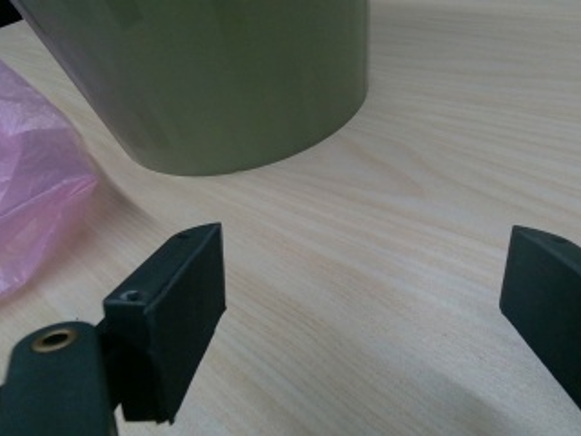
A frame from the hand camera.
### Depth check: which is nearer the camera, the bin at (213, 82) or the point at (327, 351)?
Closer: the point at (327, 351)

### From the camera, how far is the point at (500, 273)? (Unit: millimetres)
I'd say 136 mm.

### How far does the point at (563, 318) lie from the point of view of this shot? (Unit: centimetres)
7.3 cm.

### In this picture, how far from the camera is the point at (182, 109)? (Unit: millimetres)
Estimated at 185 mm.

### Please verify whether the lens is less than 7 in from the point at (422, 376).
yes

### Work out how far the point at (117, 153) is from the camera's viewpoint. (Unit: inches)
9.8 in from the camera.

